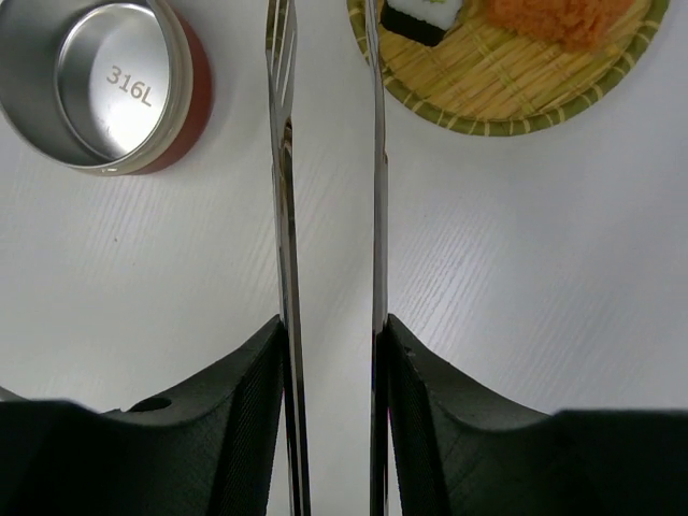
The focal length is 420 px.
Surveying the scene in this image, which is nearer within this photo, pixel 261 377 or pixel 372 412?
pixel 261 377

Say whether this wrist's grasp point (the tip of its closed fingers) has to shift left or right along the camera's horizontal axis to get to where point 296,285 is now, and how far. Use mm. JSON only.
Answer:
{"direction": "left", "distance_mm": 30}

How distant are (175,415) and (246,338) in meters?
0.249

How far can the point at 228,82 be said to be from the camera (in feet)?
0.903

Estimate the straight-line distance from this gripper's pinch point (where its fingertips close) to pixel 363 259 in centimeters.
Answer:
14.0

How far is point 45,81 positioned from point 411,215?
247 millimetres

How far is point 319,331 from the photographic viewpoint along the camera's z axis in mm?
299

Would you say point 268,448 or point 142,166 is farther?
point 142,166

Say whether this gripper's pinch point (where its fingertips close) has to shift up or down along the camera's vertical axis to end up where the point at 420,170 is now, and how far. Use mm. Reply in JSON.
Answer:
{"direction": "up", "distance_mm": 79}

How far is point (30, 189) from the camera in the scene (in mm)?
303

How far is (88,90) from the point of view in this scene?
0.912 ft

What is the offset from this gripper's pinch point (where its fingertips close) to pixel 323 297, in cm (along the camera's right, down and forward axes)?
(-1.1, 0.5, 14.5)

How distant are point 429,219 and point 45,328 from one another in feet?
0.986

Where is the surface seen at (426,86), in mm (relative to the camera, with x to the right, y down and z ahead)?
(49, -104, 249)

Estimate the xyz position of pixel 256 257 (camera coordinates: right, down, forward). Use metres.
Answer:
(-0.061, -0.003, 0.294)

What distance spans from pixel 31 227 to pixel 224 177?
0.154 meters

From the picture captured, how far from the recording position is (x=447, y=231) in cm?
27.8

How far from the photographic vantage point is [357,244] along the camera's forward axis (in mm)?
285

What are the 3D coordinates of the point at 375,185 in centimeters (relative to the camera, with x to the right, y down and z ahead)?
(2.1, -5.0, 27.6)

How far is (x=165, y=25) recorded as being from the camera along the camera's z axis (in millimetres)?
224

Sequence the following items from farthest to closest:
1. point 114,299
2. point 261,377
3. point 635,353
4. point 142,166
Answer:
point 114,299, point 635,353, point 142,166, point 261,377

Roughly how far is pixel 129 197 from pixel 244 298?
10.8 centimetres

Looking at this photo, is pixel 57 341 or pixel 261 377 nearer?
pixel 261 377

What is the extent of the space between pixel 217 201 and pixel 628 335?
291 mm

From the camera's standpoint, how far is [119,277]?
0.308 meters

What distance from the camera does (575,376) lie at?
0.939ft

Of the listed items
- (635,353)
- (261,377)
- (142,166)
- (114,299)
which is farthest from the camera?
(114,299)
